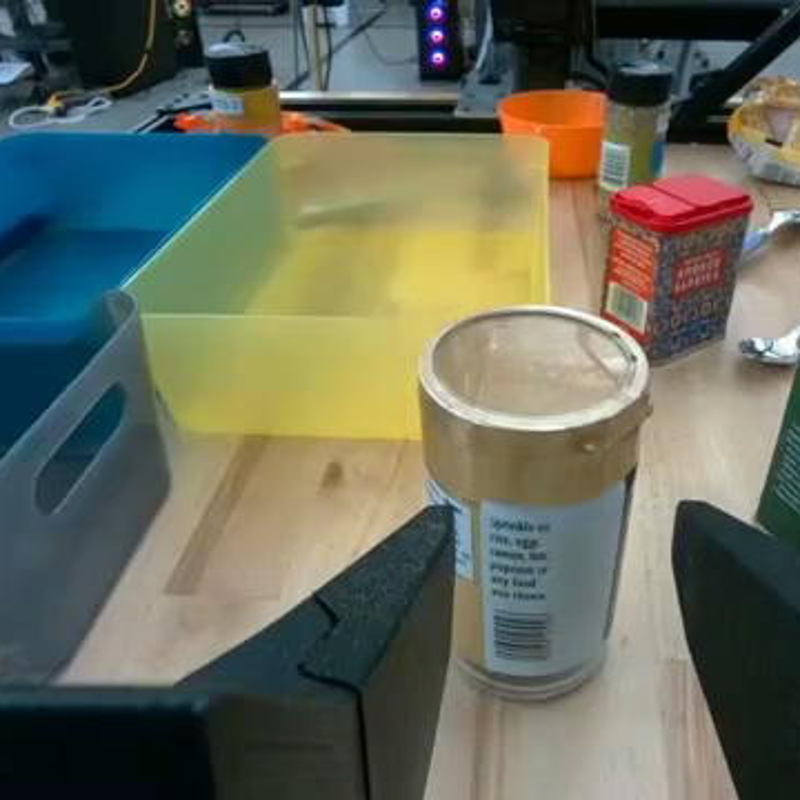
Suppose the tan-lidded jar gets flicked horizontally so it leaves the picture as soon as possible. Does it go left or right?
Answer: right
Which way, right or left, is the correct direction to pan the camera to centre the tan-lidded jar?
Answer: right
